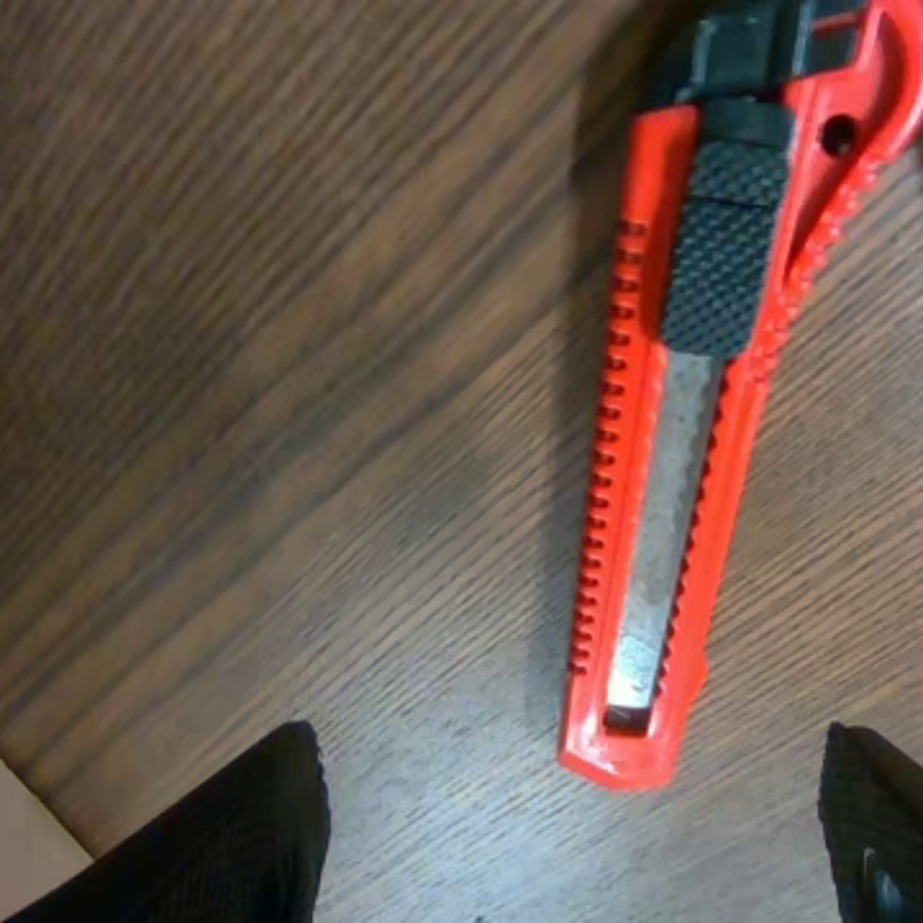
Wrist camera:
jaw alignment to the red plastic utility knife	2.7 centimetres to the right, 7.1 centimetres up
the red plastic utility knife depth estimate	10.5 centimetres
